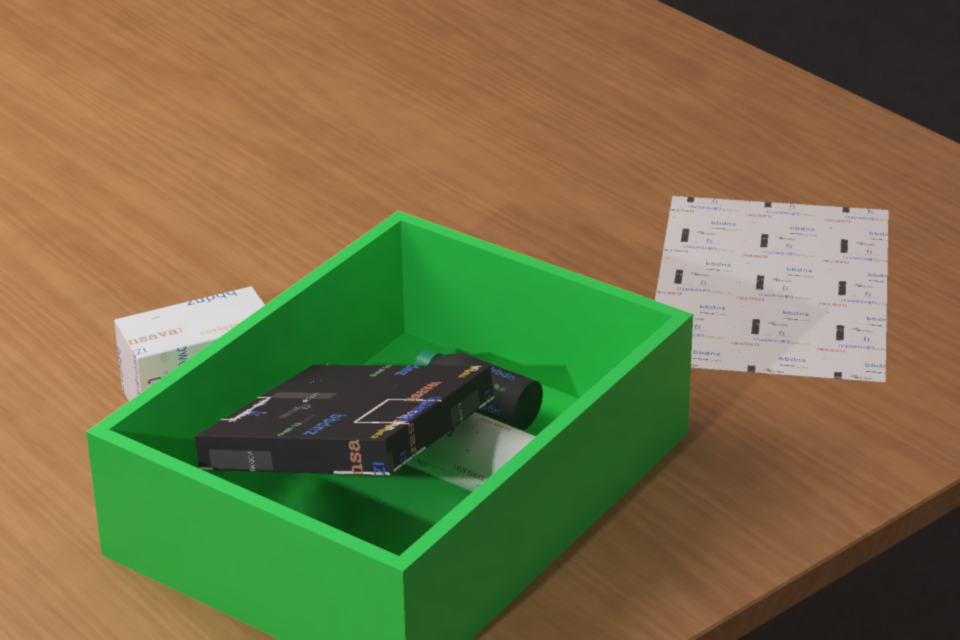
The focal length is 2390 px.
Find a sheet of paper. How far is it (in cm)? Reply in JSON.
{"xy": [779, 286], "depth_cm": 220.9}
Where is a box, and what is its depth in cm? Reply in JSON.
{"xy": [345, 419], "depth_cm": 181.4}
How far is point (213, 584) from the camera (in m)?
1.818
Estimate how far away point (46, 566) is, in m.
1.877
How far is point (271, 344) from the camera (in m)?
1.974
